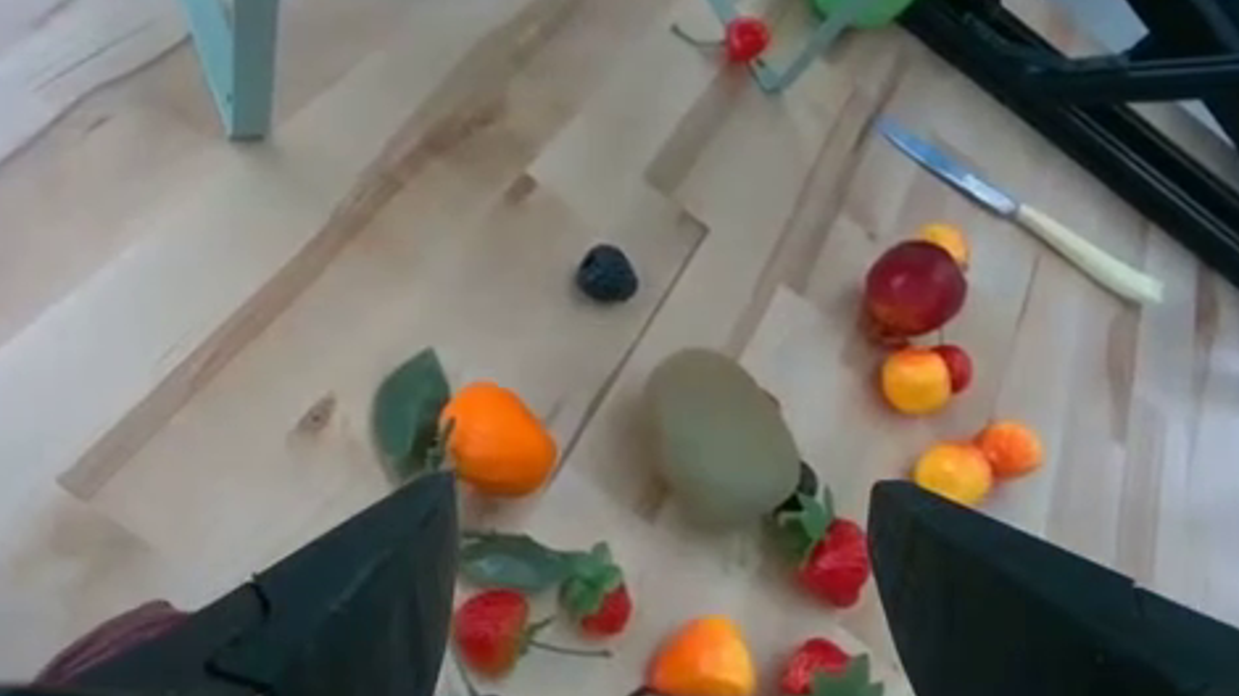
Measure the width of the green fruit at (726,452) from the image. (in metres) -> 0.052
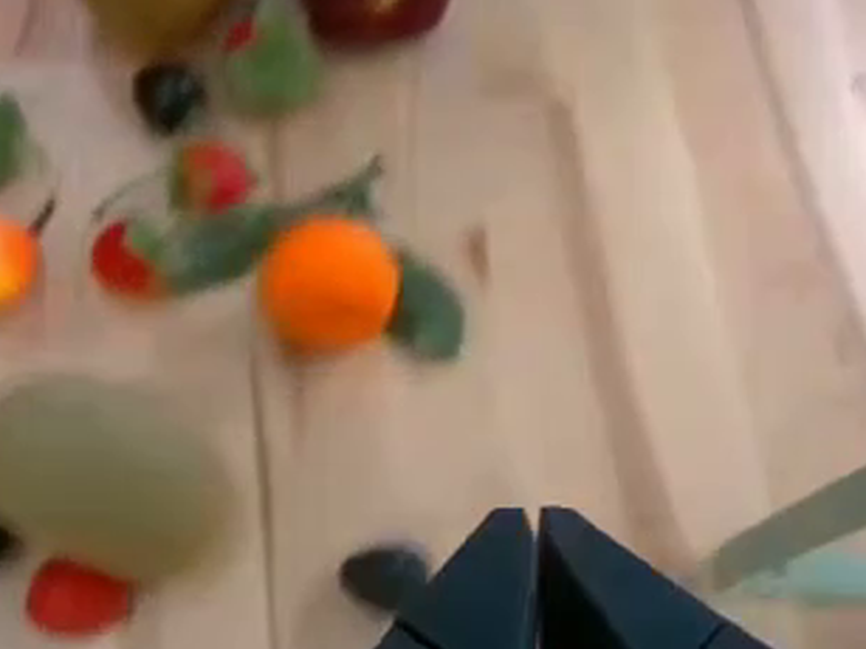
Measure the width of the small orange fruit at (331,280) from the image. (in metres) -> 0.043
